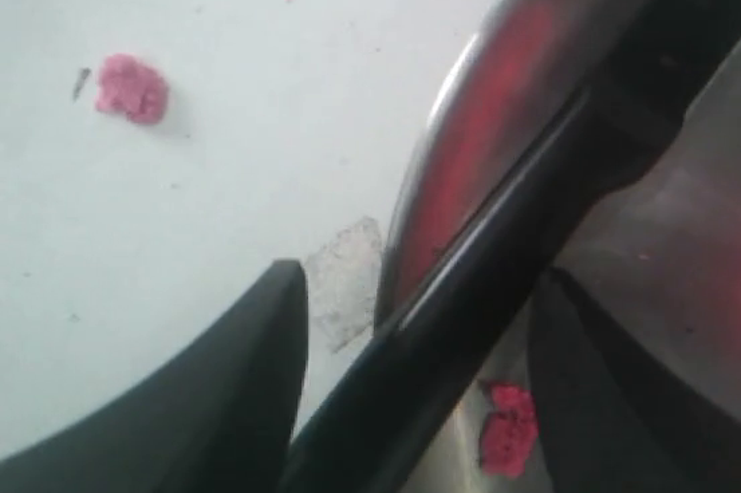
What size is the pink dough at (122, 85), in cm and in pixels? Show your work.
Real span ≈ 1.7 cm
Edge pixels: (99, 78), (166, 100)
Span in pixels = √((166 − 99)² + (100 − 78)²) = 71 px
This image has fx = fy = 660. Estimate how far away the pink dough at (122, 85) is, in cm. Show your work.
Depth = focal length × real span / span in pixels = 660 × 1.7 / 71 = 15.8 cm
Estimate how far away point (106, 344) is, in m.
0.159
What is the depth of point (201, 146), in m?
0.160
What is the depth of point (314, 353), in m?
0.157
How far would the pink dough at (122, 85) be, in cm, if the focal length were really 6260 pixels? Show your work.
Depth = focal length × real span / span in pixels = 6260 × 1.7 / 71 = 149.9 cm
